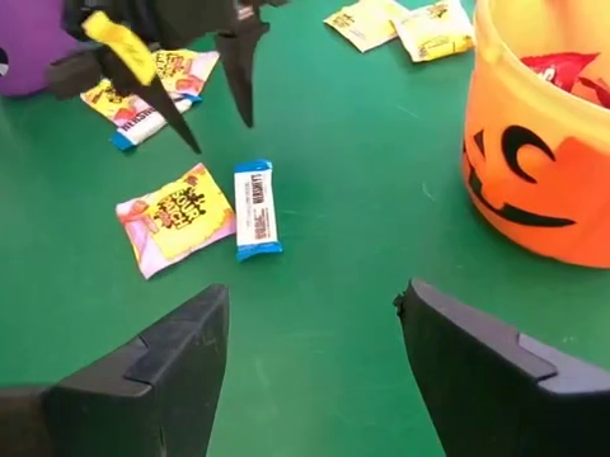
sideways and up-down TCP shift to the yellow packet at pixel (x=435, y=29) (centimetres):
14.5 to the right, then 9.8 up
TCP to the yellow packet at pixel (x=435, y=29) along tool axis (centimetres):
36.1
